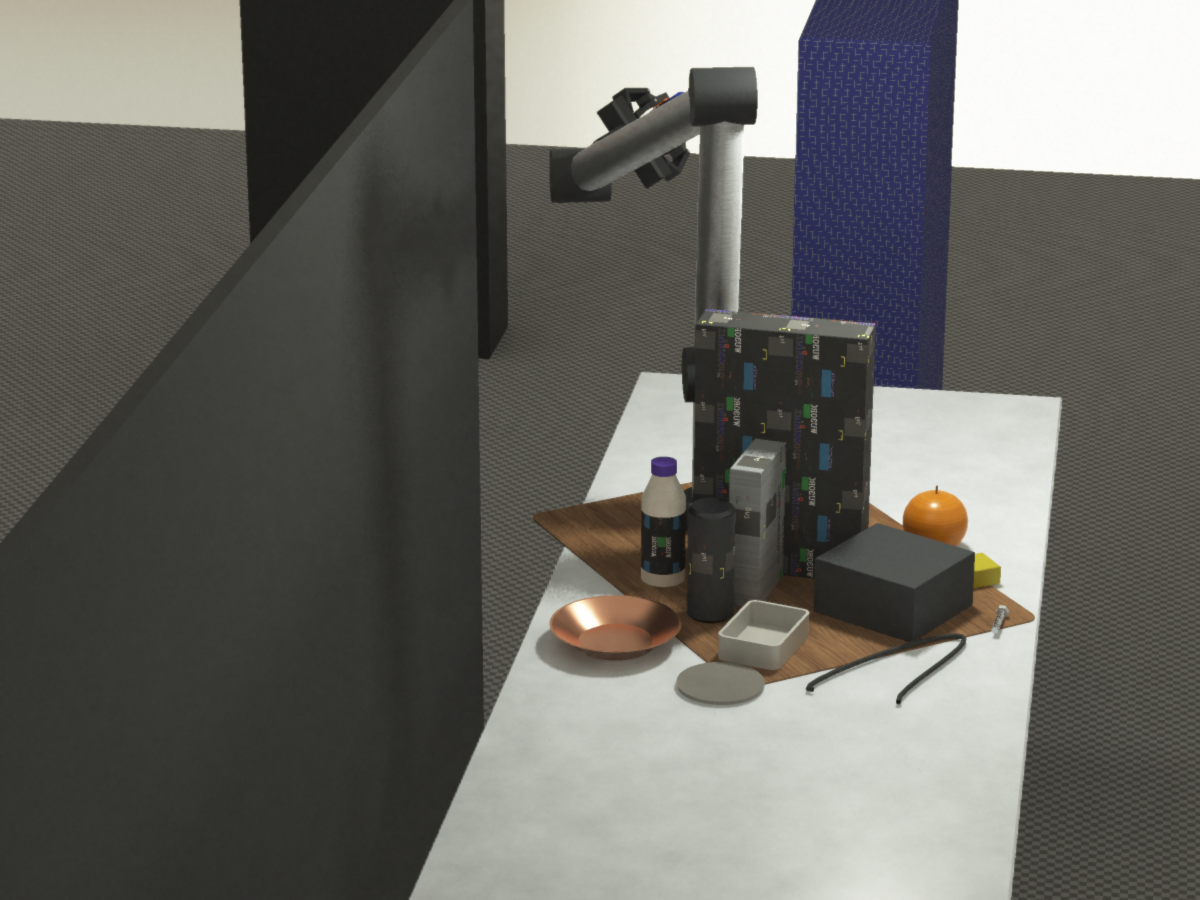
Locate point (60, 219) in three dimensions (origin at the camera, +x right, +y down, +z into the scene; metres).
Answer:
(-1.292, -0.552, 7.730)

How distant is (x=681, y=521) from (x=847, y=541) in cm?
19.0

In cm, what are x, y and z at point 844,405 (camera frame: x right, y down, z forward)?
(27.5, -5.0, 363.4)

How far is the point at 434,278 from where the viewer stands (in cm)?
407.4

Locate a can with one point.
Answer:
[710, 560]

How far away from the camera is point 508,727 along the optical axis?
3.386 meters

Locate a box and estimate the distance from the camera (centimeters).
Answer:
(894, 582), 355.7 centimeters

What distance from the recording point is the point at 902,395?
4263mm

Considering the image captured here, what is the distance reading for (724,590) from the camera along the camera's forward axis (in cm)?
359.9

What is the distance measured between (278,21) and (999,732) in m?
3.645

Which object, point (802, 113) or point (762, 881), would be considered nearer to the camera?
point (762, 881)

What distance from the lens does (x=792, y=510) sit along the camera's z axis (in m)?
3.699

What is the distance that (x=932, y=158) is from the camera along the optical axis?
15.461 ft

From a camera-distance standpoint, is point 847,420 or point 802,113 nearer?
point 847,420

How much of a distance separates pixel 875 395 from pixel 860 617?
0.714 metres

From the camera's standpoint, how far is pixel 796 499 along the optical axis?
3.693 metres

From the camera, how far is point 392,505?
391.8cm

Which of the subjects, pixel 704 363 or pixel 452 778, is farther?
pixel 452 778

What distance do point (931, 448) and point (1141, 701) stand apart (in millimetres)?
1440
